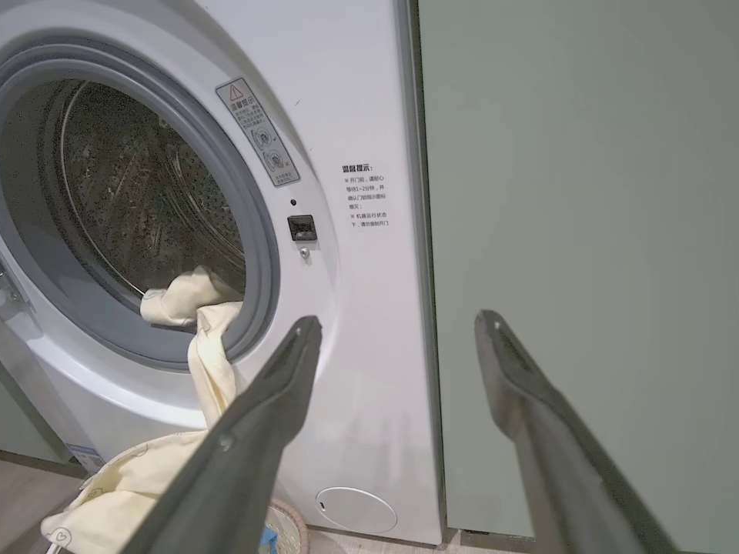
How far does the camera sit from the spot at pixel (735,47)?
18.6 centimeters
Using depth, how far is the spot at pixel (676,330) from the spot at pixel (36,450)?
95.0 centimeters
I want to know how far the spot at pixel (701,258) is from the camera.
24.4 centimeters
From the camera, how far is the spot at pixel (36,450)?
67.3 centimeters
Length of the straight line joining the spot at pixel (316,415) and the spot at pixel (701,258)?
38.0 centimeters
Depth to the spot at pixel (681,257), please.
24.7 centimeters
